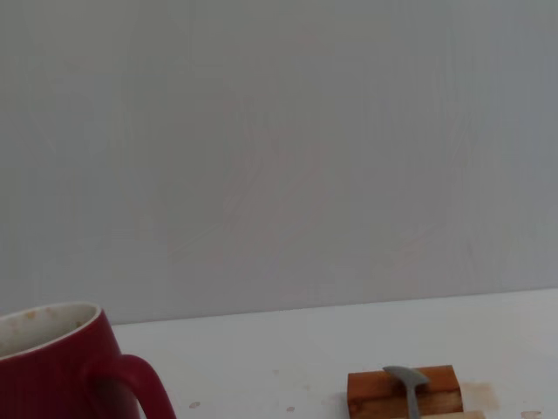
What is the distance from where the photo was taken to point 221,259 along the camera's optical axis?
483mm

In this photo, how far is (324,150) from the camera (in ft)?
1.462

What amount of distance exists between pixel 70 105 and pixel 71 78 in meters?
0.022

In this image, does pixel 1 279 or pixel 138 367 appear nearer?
pixel 138 367

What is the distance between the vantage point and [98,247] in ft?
1.634

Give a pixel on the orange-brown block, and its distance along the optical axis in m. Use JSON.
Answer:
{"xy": [400, 391], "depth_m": 0.284}

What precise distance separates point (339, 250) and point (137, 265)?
190 millimetres

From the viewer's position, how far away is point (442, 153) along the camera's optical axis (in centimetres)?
43.4

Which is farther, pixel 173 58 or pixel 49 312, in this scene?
pixel 173 58

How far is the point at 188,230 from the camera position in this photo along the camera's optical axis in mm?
480

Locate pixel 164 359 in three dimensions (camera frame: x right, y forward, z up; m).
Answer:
(-0.095, 0.419, -0.117)

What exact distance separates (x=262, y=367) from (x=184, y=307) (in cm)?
15.1

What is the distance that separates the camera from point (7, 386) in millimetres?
229

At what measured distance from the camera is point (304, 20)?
422 millimetres

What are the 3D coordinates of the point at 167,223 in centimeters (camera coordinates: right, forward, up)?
(-10.7, 48.2, -1.1)

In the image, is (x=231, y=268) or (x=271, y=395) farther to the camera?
(x=231, y=268)

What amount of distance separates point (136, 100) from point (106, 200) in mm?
96

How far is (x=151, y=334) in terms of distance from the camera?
47.9 centimetres
